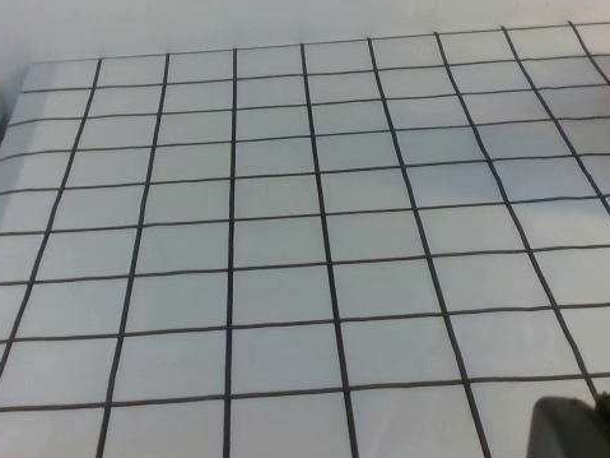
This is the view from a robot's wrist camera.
point (265,313) observed depth = 36.6 cm
depth of point (436,262) = 39.2 cm
depth to point (367,447) = 30.4 cm
